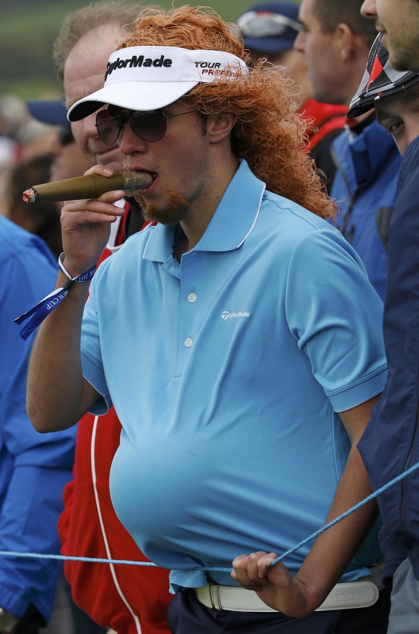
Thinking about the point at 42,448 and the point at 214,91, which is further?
the point at 42,448

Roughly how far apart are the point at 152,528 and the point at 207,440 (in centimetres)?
29

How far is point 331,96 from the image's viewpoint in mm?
8234

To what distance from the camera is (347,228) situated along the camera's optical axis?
7.07 meters

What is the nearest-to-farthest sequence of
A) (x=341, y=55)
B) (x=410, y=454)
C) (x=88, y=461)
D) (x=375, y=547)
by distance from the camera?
(x=410, y=454), (x=375, y=547), (x=88, y=461), (x=341, y=55)

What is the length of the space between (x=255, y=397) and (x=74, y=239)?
33.1 inches

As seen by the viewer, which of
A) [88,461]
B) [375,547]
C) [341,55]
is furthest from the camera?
[341,55]

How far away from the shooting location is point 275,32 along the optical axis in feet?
34.2

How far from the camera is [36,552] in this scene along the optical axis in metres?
6.13

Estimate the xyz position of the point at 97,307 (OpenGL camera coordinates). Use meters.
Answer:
(-0.30, 0.03, -4.83)

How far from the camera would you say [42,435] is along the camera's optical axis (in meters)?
6.30

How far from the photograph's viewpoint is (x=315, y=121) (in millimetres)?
9687

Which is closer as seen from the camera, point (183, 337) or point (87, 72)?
point (183, 337)

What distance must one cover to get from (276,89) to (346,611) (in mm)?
1614

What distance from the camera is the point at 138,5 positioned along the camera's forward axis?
7020 mm

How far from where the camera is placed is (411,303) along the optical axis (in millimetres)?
3244

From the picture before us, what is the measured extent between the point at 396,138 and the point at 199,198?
2.07ft

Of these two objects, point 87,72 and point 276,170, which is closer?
point 276,170

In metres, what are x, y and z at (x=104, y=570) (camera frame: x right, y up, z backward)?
(-0.32, -0.76, -5.37)

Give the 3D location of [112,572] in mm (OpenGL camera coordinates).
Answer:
(-288, -759, -5285)

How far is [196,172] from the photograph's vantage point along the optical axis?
450 centimetres

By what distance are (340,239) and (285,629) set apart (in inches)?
35.7

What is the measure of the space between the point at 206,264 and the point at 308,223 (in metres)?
0.34
